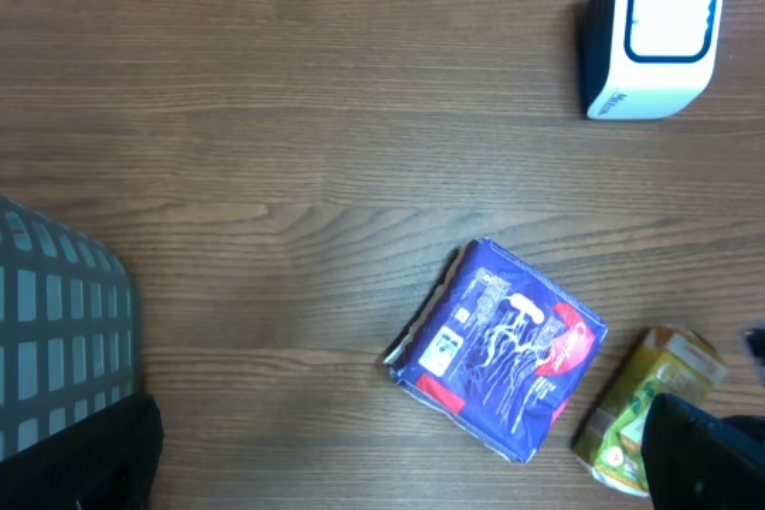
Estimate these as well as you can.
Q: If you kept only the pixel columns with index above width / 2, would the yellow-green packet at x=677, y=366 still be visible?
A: yes
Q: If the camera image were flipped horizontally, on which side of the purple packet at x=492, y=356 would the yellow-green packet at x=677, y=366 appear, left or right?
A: left
